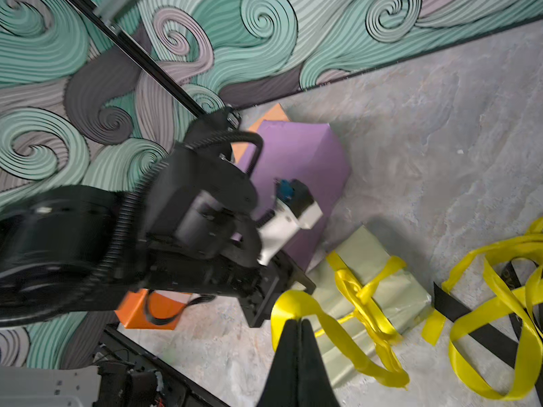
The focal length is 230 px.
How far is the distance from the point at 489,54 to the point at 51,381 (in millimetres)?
909

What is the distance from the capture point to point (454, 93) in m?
0.41

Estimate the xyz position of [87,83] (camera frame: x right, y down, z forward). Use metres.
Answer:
(-0.515, -0.314, 0.692)

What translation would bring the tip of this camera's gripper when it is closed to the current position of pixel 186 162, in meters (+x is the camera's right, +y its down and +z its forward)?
(-0.067, -0.076, 0.067)

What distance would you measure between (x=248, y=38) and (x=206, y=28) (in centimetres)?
12.3

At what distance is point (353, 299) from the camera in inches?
11.50

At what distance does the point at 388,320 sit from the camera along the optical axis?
27.1 cm

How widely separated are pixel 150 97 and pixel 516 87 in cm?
96.7

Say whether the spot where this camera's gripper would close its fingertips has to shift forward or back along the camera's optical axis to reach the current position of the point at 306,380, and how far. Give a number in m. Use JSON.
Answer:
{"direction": "back", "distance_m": 0.031}

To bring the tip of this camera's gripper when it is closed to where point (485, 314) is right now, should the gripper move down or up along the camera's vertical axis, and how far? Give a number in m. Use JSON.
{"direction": "down", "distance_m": 0.080}

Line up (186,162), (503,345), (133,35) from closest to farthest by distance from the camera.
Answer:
(186,162)
(503,345)
(133,35)

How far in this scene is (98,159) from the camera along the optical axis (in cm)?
71.7

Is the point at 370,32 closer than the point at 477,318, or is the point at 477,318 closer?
the point at 477,318

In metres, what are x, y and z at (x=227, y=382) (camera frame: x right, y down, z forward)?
(-0.077, 0.297, 0.419)

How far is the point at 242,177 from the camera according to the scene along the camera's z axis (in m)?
0.20

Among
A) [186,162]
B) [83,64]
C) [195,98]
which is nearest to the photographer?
[186,162]

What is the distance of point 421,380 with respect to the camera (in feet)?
0.90

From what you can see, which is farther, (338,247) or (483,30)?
(483,30)

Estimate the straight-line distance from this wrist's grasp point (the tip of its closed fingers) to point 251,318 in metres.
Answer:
0.17

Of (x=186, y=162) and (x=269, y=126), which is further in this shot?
(x=269, y=126)

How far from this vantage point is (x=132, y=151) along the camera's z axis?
0.78 m

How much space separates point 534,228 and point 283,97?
665 millimetres

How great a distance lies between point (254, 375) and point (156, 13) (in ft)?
2.84

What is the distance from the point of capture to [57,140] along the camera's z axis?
652 millimetres

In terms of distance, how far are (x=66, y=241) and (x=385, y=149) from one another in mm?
475

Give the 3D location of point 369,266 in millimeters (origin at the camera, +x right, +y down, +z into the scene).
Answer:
(138, 82, 310)

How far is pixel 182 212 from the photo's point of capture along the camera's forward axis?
16.9 centimetres
